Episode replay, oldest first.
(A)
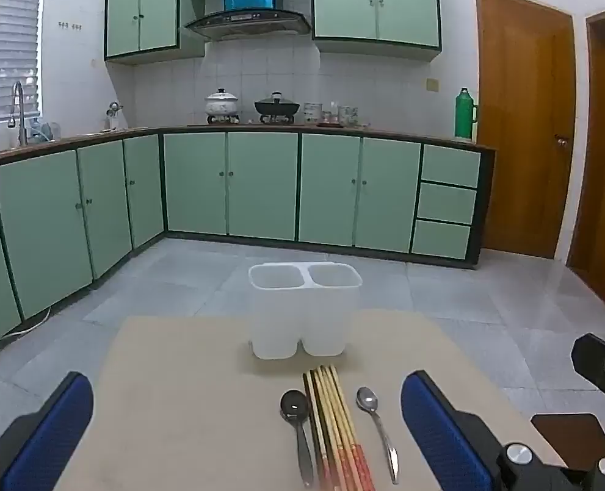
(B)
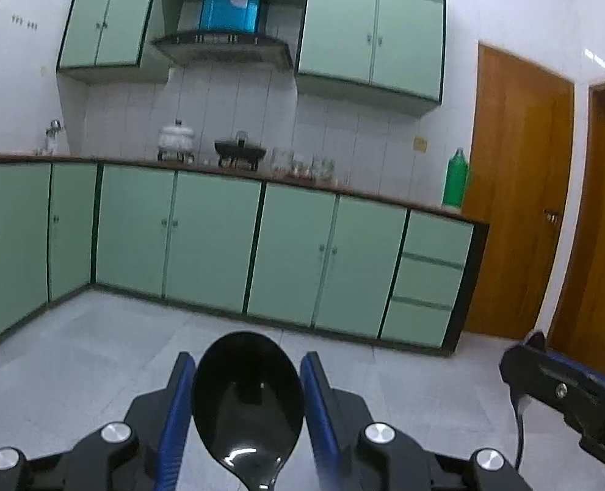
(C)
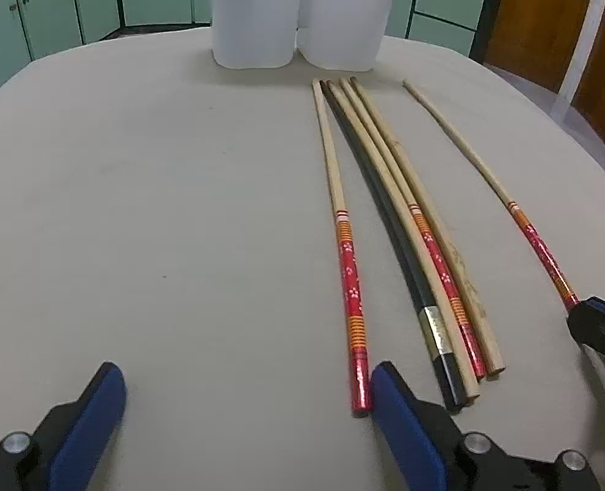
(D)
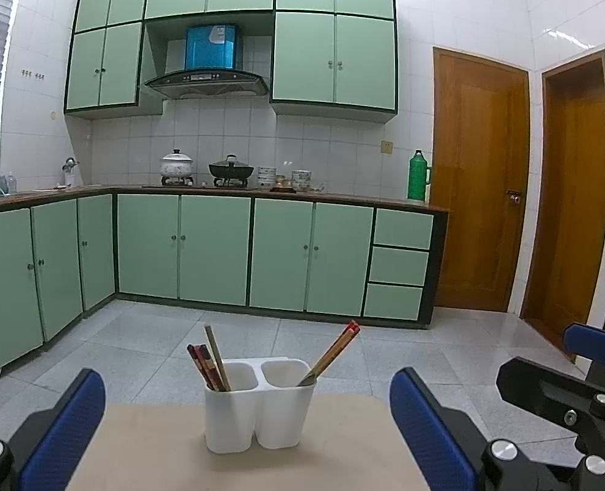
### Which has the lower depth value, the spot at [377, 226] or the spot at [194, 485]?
The spot at [194, 485].

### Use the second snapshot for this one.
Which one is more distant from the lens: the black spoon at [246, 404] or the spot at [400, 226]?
The spot at [400, 226].

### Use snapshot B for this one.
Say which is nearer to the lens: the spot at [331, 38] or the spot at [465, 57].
The spot at [331, 38].

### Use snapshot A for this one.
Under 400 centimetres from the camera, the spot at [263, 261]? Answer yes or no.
Yes.

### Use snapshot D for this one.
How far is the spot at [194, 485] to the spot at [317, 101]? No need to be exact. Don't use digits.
Two hundred twenty centimetres.

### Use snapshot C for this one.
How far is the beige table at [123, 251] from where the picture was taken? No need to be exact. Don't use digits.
Fifteen centimetres.

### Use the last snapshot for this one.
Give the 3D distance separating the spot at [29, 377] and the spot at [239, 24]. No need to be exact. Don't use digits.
Two hundred fifty-five centimetres.

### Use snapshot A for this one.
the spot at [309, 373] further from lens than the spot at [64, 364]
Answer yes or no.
No.

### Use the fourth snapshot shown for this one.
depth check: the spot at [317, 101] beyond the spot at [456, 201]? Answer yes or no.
No.

